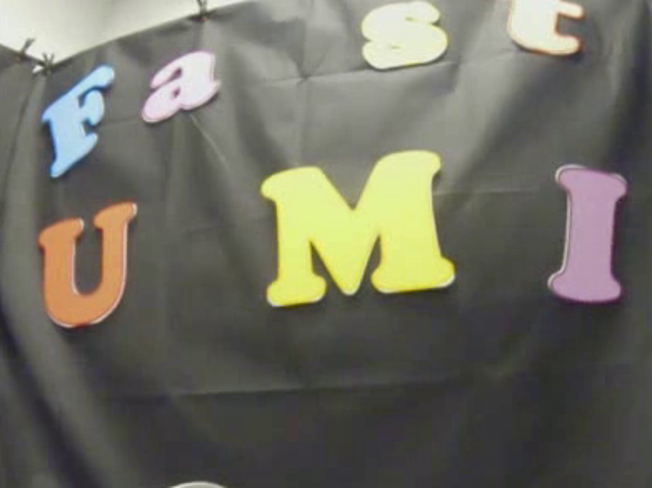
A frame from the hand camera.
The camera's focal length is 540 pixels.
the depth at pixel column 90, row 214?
About 50.7 in
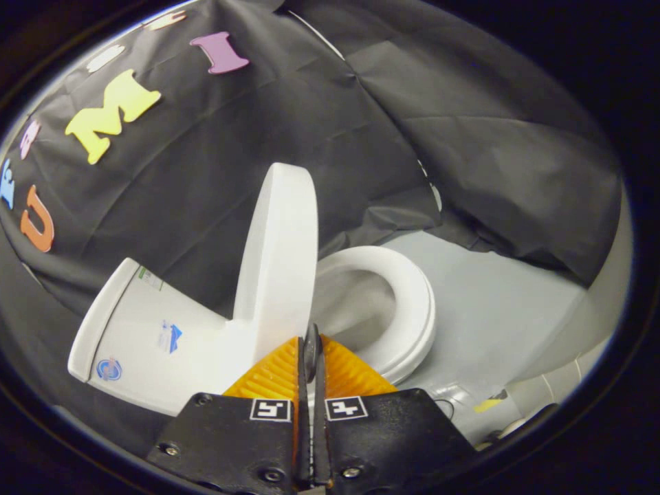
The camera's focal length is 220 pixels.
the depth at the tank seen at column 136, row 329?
About 10.3 in
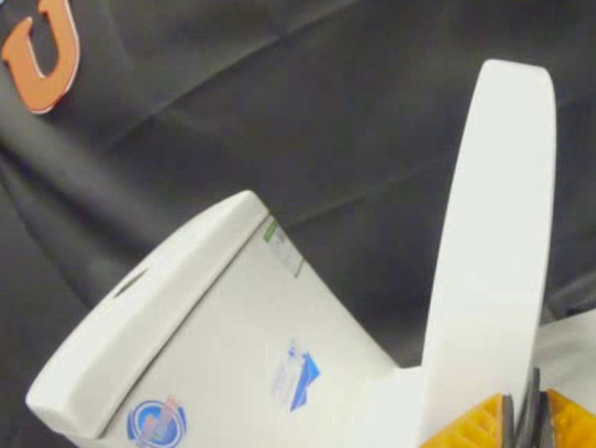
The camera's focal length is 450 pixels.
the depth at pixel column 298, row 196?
About 38.4 in
